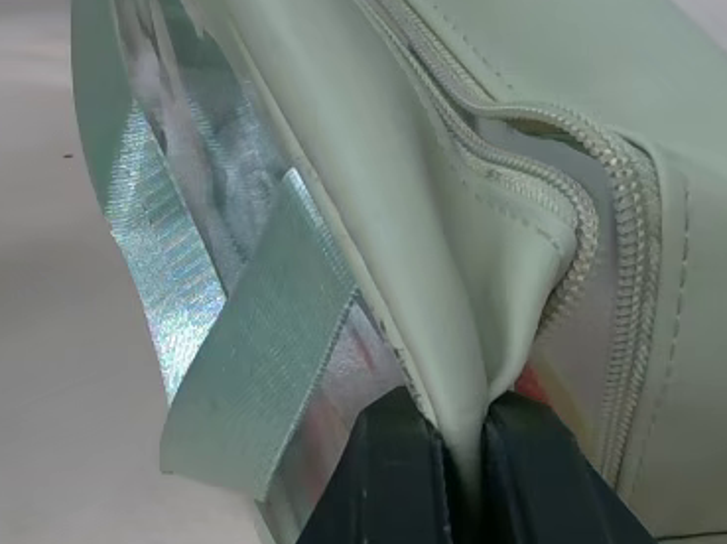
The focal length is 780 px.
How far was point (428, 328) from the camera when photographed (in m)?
0.087

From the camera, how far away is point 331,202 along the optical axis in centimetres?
10.2

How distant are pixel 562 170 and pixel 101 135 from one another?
0.140 metres

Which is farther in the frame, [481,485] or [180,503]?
[180,503]

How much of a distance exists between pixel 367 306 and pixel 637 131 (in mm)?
44

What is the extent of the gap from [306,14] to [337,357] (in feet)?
0.170

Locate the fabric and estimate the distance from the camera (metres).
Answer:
[538, 115], 0.103 metres

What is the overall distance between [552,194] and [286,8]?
0.052 m

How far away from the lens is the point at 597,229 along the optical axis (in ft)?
0.305

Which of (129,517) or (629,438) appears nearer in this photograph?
(629,438)

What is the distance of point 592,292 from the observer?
0.095 meters

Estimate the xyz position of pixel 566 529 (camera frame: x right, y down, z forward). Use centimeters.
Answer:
(1.8, 2.3, 6.7)

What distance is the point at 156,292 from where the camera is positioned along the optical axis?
18.0 cm

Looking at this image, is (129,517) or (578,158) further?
(129,517)

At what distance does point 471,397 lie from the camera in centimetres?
8.3

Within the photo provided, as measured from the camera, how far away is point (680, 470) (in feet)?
0.345

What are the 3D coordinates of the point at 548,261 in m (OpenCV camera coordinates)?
(0.022, -0.001, 0.093)

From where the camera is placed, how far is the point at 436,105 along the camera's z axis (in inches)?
4.54
